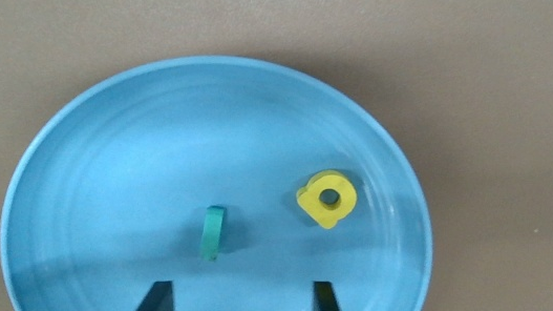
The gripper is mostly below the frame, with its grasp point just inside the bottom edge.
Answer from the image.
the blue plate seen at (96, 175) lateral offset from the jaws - 7 cm to the left
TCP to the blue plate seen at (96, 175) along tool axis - 3 cm
